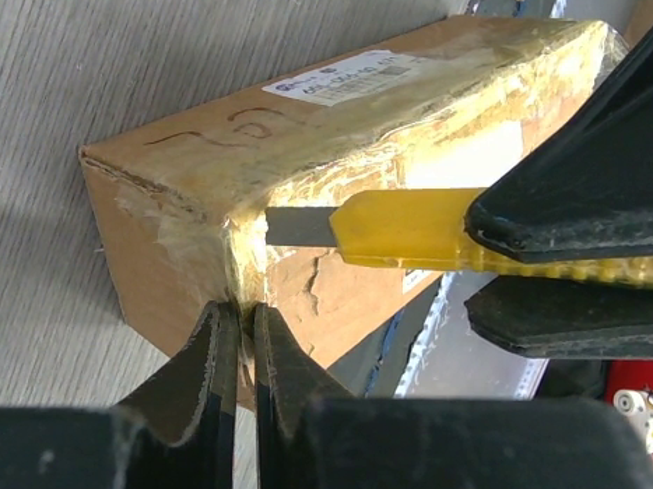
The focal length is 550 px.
If this photo were printed and then turned round through a full circle, which side would the box at pixel (x=439, y=105) be on, left or right?
A: left
B: right
B: right
Counting pixel rows from the top of the image, which of the white label at pixel (x=371, y=73) or the yellow ribbed plastic utility knife at pixel (x=408, y=227) has the higher row index?
A: the yellow ribbed plastic utility knife
B: the white label
A: the yellow ribbed plastic utility knife
To make the yellow ribbed plastic utility knife at pixel (x=408, y=227) as far from the camera as the white label at pixel (x=371, y=73), which way would the yellow ribbed plastic utility knife at pixel (x=408, y=227) need to move, toward the camera or away from the camera?
A: toward the camera
B: away from the camera
B: away from the camera
If a robot cleared objects in order of distance from the camera, nearest first, would the yellow ribbed plastic utility knife at pixel (x=408, y=227) be cleared before the white label at pixel (x=371, y=73)?
A: no
B: yes
B: yes
Reading the picture upward from its lower edge, which comes last, the white label at pixel (x=371, y=73) or the yellow ribbed plastic utility knife at pixel (x=408, y=227)?
A: the white label
B: the yellow ribbed plastic utility knife
A: the white label
